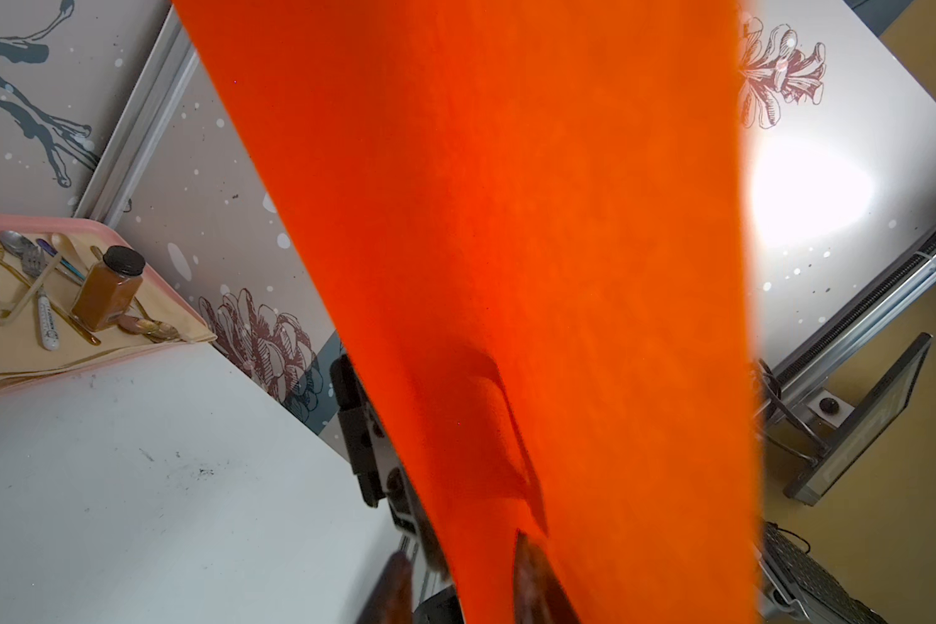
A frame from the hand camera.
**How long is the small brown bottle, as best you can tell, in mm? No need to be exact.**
115 millimetres

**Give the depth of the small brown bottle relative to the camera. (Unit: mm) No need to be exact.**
541 millimetres

